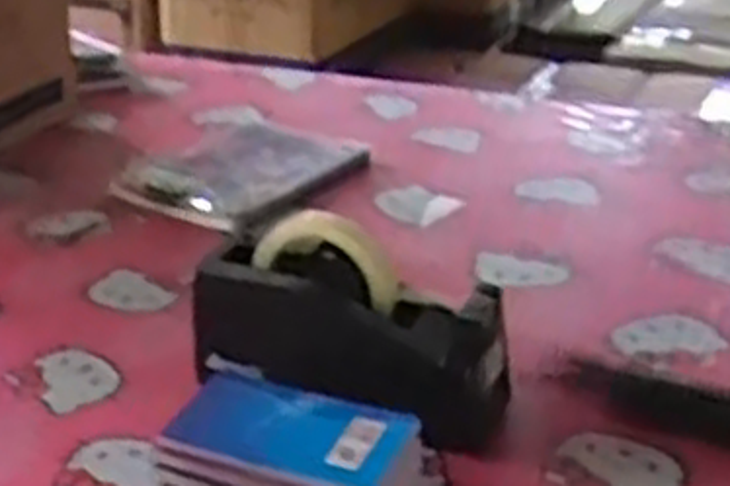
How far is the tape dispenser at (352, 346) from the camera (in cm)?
87.7
